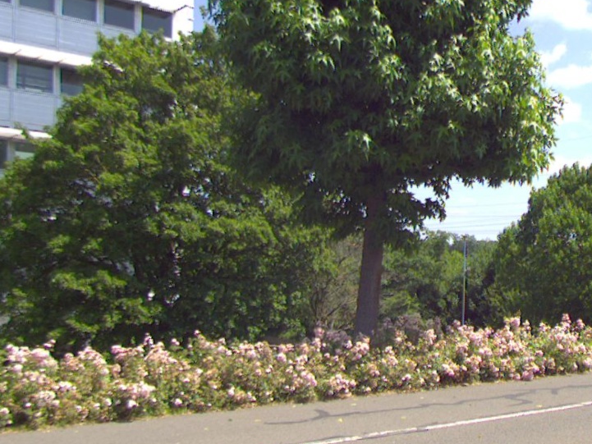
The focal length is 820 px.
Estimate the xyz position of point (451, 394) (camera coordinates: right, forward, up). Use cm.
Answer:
(178, 911, -190)

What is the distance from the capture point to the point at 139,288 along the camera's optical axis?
2167 cm

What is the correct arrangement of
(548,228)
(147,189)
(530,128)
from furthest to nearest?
(548,228) > (147,189) > (530,128)

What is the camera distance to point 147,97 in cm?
2518

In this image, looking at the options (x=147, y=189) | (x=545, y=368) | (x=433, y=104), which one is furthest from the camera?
(x=147, y=189)

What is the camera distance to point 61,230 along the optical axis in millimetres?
22055

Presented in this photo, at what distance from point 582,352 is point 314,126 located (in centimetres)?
502

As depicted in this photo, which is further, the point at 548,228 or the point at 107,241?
the point at 548,228

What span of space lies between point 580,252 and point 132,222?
28371 mm

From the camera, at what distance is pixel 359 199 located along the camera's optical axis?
12239 millimetres

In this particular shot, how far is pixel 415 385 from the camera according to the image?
31.3 ft

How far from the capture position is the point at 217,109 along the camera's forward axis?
37.6 ft

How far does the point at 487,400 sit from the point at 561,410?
849 millimetres

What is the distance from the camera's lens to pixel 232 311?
25.8 meters

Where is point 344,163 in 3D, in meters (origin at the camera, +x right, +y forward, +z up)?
(0.59, 9.62, 0.66)

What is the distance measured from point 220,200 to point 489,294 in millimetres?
42447

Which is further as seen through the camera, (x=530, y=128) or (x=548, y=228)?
(x=548, y=228)

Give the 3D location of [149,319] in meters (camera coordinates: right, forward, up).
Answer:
(-4.45, 25.80, -2.92)

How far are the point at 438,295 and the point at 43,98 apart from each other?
35846 millimetres

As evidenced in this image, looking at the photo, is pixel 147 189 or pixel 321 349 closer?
pixel 321 349

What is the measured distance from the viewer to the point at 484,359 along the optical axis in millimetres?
10325

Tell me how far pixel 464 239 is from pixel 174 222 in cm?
4341

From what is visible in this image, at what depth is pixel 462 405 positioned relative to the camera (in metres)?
8.38
